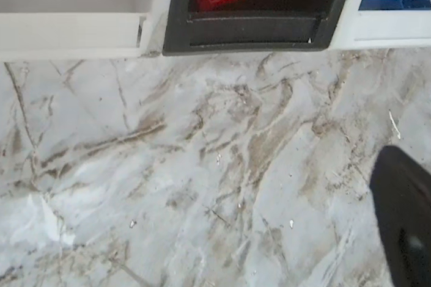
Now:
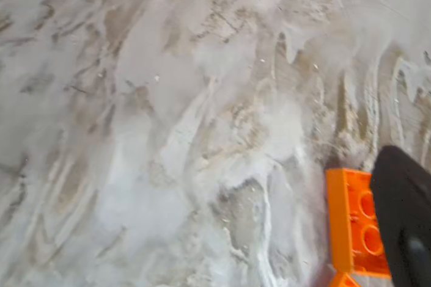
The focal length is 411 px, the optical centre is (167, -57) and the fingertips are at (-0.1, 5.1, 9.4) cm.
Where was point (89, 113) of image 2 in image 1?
[226, 245]
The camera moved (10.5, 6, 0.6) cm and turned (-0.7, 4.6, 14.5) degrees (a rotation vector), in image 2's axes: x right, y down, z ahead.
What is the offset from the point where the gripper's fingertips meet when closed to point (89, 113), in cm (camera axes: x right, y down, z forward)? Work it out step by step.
Same point in image 1: (226, 245)
Lens distortion: small
Without the rotation = (226, 245) rotated by (0.7, -4.6, -14.5) degrees = (264, 213)
Parallax in x = 264 − 89 = 175 px
Pixels from centre = 264 − 167 = 97 px
Depth = (focal length × move right − pixels from centre × move ahead) ÷ parallax = (411 × 10.5 − 97 × 0.6) ÷ 175 = (4315.5 − 58.2) ÷ 175 = 4257.3 ÷ 175 = 24.3 cm
Right of the camera ≈ -4.6 cm
Down from the camera ≈ 9.4 cm
From the fingertips = (right, down, depth) − fingertips = (-4.6, 9.4, 24.3) − (-0.1, 5.1, 9.4) = (-4.5, 4.3, 14.9) cm
Between the fingers? no
